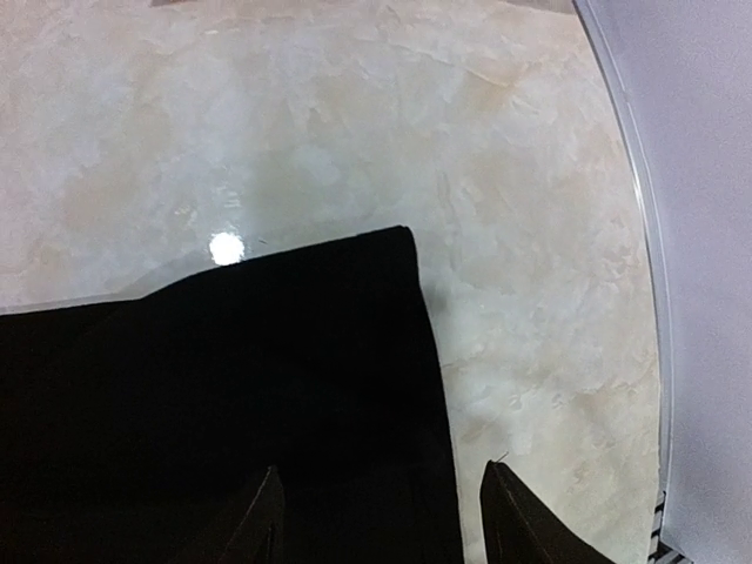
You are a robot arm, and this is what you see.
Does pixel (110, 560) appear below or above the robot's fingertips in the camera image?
below
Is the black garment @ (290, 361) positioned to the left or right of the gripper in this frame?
left
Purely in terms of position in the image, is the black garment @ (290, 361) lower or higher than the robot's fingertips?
higher
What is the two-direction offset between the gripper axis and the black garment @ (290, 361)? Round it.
4 centimetres to the left, then 2 centimetres down
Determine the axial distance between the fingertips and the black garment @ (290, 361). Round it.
8 centimetres
